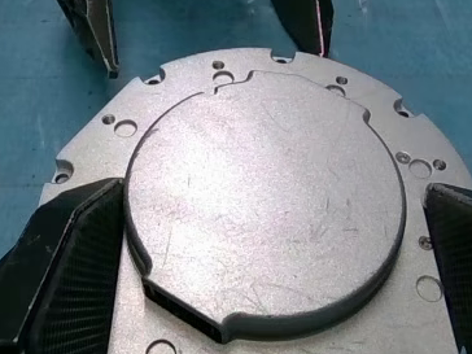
Operator: How wide is the lid where the fingers would close on it?
Robot: About 2.1 inches across.
Operator: What's the z-distance of the lid from the camera?
Robot: Roughly 3.8 inches.
